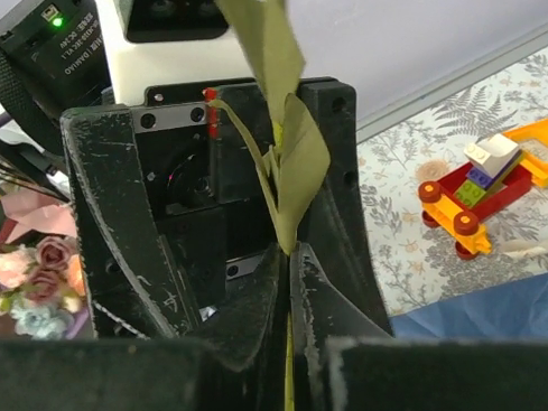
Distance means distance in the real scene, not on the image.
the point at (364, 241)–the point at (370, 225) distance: 470 millimetres
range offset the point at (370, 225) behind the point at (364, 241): 461 millimetres
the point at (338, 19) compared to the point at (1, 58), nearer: The point at (1, 58)
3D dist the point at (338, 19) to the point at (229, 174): 590 millimetres
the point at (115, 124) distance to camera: 162 millimetres
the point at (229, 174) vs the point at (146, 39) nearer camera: The point at (146, 39)
